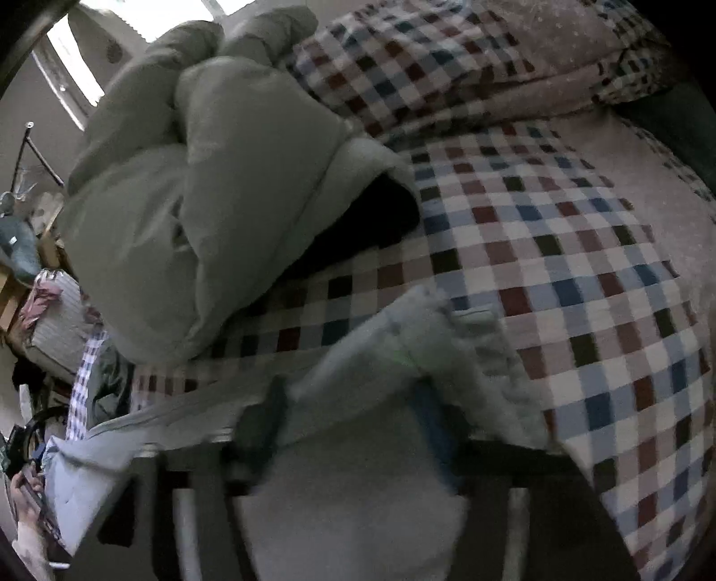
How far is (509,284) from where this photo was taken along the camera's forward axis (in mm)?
192

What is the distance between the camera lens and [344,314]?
9.36 inches

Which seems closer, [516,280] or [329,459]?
[329,459]

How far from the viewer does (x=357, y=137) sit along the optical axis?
8.35 inches

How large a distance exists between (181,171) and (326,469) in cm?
23.4

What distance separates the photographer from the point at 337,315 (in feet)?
0.79

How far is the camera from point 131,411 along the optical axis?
0.31m

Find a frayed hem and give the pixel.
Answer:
(430, 322)

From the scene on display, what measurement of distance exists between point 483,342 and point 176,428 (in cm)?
31.7

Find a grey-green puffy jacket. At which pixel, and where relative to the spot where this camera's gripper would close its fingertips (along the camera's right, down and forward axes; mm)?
(202, 179), offset (-96, -119, 11)

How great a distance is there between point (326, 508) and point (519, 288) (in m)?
0.21

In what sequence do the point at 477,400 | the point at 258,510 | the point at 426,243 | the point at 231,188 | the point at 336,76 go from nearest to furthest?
the point at 477,400 → the point at 231,188 → the point at 258,510 → the point at 426,243 → the point at 336,76

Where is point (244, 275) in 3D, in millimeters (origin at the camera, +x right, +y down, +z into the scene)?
(-74, -24, 177)

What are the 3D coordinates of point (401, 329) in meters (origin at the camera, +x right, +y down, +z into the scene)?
(0.025, 0.010, 0.141)

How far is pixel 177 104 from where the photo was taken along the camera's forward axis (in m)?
0.17

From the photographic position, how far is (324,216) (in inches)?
8.25

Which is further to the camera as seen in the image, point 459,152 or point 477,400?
point 459,152

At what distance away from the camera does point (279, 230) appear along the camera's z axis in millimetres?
185

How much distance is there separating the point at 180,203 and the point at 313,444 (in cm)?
18.3
